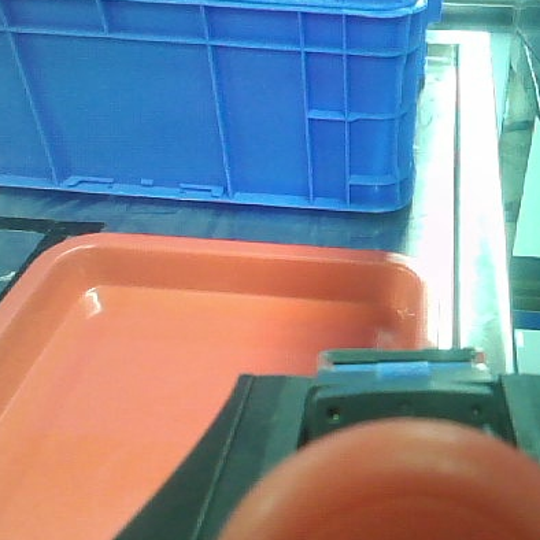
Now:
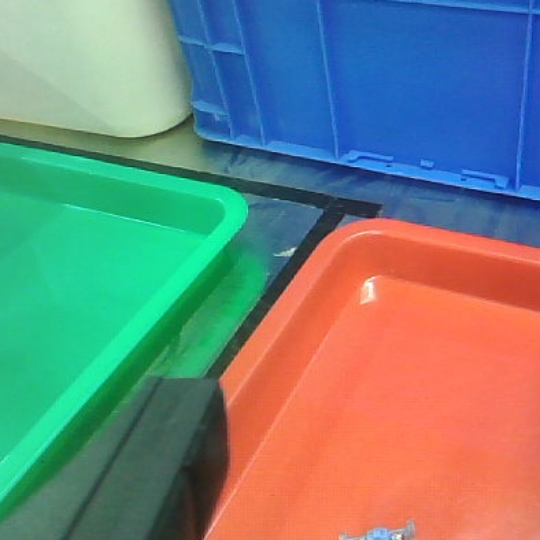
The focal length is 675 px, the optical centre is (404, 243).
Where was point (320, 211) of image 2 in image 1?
[41, 235]
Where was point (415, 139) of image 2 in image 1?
[131, 160]
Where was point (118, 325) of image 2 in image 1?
out of view
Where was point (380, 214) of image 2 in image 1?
[101, 231]
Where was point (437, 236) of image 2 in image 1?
[150, 242]
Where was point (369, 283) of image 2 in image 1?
[91, 293]
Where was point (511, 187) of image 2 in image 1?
[226, 195]
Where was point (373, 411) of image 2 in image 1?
[94, 401]
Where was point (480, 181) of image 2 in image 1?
[197, 192]
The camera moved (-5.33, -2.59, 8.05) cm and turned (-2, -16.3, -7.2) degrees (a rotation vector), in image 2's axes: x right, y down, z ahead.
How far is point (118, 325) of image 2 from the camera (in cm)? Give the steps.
In image 1: out of view, so can't triangulate
Estimated depth ≈ 40.1 cm
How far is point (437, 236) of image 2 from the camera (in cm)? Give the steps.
In image 1: (150, 242)
Lens distortion: small
Without the rotation = (150, 242) rotated by (2, 16.3, 7.2) degrees = (356, 201)
Parallax in x = 356 − 437 = -81 px
Pixels from centre = 356 − 404 = -48 px
Depth = (focal length × move right − pixels from centre × move ahead) / parallax = (675 × (-5.33) − (-48) × 8.05) / (-81) = (-3597.75 − (-386.4)) / (-81) = -3211.35 / (-81) = 39.6 cm
